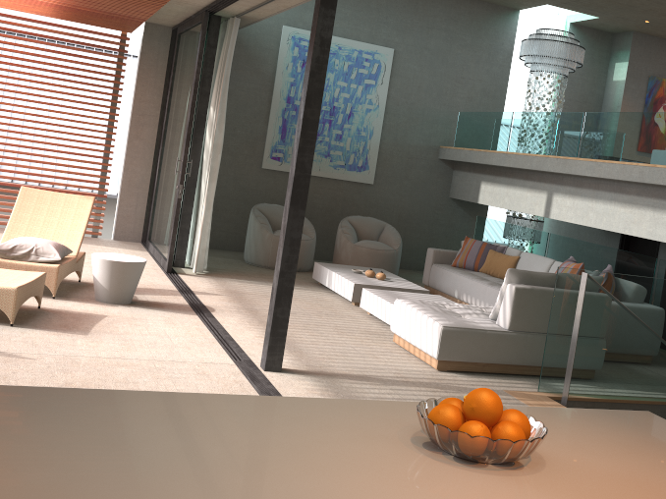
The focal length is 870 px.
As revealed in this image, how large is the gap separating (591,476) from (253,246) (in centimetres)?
946

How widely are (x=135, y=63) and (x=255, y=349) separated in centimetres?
1449

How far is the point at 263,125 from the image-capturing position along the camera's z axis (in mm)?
12390

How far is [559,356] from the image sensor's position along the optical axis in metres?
6.68

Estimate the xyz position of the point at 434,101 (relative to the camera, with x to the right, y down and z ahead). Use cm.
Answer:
(156, -227, 1315)

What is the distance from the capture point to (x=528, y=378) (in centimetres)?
708

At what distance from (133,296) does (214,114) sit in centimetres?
283

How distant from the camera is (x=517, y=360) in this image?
277 inches

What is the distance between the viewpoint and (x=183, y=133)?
32.7 ft

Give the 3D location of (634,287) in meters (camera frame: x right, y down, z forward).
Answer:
(2.41, 0.31, 6.82)

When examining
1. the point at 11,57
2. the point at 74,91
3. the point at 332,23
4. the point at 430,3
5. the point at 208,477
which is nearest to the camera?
the point at 208,477

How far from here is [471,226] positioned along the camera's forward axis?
1367cm

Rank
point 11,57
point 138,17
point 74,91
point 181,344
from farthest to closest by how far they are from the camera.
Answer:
point 74,91, point 11,57, point 138,17, point 181,344

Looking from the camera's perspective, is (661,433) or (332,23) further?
(332,23)

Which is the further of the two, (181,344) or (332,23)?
(181,344)

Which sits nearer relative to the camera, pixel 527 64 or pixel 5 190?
pixel 5 190

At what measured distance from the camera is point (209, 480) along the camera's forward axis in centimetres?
170

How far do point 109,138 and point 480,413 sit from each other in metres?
10.5

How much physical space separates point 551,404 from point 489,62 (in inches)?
321

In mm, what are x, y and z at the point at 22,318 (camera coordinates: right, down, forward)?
(-2333, 513, 6780)

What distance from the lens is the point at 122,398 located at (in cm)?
213

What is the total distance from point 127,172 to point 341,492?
10669mm

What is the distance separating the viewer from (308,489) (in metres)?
1.72
